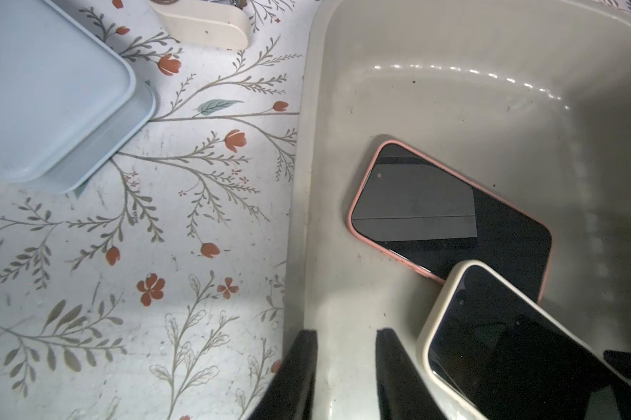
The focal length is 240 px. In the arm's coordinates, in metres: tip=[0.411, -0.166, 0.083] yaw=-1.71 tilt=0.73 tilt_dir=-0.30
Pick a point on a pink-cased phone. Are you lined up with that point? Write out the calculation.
Pink-cased phone: at (372, 243)
Where the gripper would land if lowered straight down: (328, 313)
Gap right in the picture ≈ 0.029 m
Gap up in the picture ≈ 0.041 m
Picture right, in the arm's axes = (cos(yaw), sin(yaw)) = (cos(-1.71), sin(-1.71)) = (-0.139, -0.990)
Picture up, in the arm's axes = (-sin(yaw), cos(yaw)) = (0.990, -0.139)
Move = gap right · picture right + gap up · picture up = 0.029 · (-0.139, -0.990) + 0.041 · (0.990, -0.139) = (0.037, -0.034) m
New position = tip + move = (0.411, -0.166) + (0.037, -0.034) = (0.448, -0.200) m
Length of the move = √(0.037² + (-0.034)²) = 0.050 m
Lined up (within 0.02 m)? 0.050 ≥ 0.02, so no
